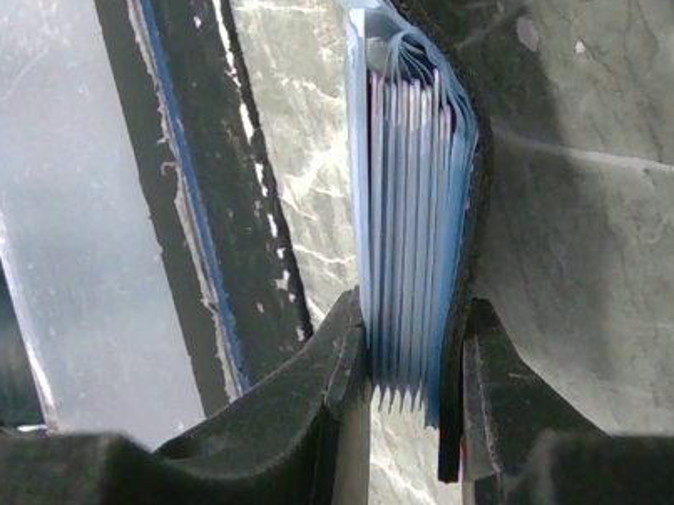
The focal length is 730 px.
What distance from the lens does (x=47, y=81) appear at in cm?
48.5

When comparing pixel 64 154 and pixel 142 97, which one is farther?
pixel 64 154

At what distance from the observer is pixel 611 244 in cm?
15.7

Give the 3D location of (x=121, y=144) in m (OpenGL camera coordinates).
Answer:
(-0.110, 0.056, -0.395)

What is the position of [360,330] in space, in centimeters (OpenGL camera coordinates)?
(0.4, -1.3, -12.2)

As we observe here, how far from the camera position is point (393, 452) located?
25.3 centimetres

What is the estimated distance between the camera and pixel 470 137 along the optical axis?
0.111 metres

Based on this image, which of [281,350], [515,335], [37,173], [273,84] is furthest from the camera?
[37,173]

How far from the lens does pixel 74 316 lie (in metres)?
0.565

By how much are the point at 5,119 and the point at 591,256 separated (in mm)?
550

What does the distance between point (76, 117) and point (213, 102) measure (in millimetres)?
178

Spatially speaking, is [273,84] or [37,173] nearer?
[273,84]

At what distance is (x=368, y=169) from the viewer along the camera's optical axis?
0.394ft

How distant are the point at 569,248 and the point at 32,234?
533 mm

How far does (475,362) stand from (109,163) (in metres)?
0.350

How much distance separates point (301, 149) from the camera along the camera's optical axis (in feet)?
0.843

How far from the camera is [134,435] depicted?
0.505m

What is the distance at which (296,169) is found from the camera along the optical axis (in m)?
0.263

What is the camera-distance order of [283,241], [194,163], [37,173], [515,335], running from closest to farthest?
[515,335] → [283,241] → [194,163] → [37,173]

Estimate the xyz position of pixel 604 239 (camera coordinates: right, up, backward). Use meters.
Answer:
(0.061, 0.003, -0.158)

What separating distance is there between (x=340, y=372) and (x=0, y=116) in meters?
0.591

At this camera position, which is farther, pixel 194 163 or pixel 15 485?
pixel 194 163

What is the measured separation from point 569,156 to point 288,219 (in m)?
0.135
